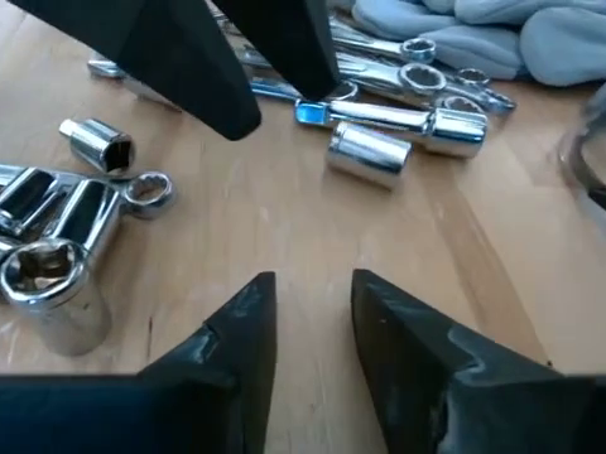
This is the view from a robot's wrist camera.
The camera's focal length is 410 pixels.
[request] If a line-scan sensor read this frame column by column starting from the left edge, which would it capture first, the short chrome socket near (366, 150) or the small socket near (99, 143)?
A. the small socket
B. the short chrome socket
[reply] A
[request] If a pointer landed on the small socket near (99, 143) when it was meant for the short chrome socket near (366, 150), which direction would correct it, left or right?
A. right
B. left
[reply] A
